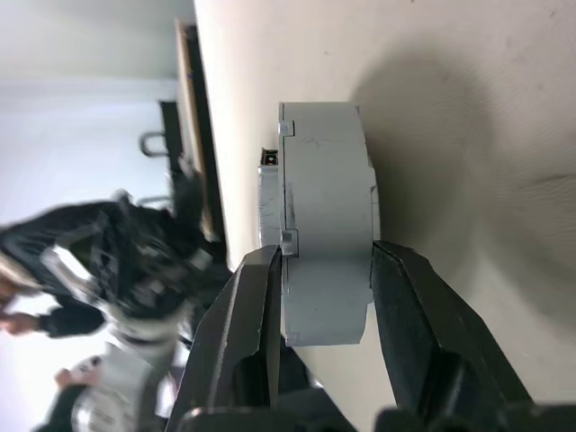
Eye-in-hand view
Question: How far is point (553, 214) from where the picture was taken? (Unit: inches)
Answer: 3.0 inches

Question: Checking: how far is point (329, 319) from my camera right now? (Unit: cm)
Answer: 10.5 centimeters

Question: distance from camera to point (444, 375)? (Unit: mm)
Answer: 63 millimeters

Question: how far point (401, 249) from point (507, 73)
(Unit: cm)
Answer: 4.7 centimeters

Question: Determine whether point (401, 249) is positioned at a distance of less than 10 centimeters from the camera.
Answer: Yes

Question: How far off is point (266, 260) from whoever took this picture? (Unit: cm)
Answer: 8.4 centimeters

